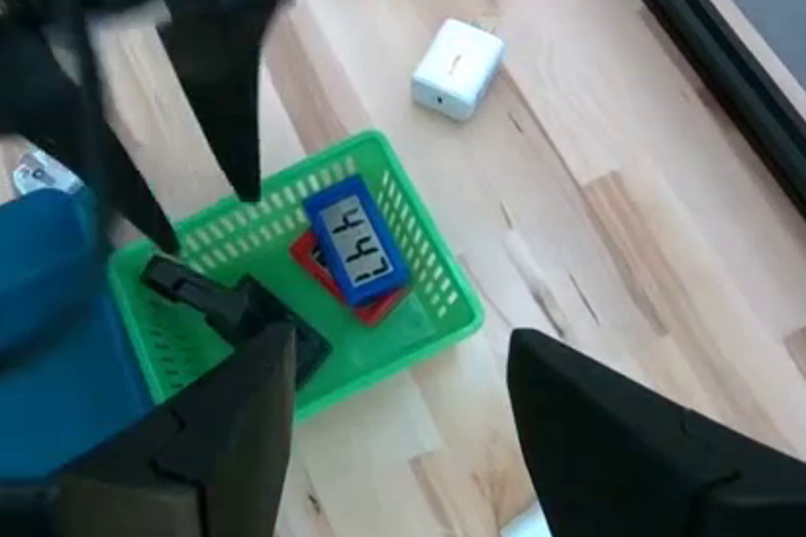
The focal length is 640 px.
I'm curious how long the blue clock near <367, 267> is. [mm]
That's around 64 millimeters.
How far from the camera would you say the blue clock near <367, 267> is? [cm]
It's 32.6 centimeters away.
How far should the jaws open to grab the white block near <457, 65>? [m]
Just about 0.039 meters.
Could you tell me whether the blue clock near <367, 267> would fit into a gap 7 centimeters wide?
Yes.
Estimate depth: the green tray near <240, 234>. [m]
0.341 meters.
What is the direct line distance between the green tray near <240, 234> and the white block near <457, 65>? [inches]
Straight line: 6.0 inches.
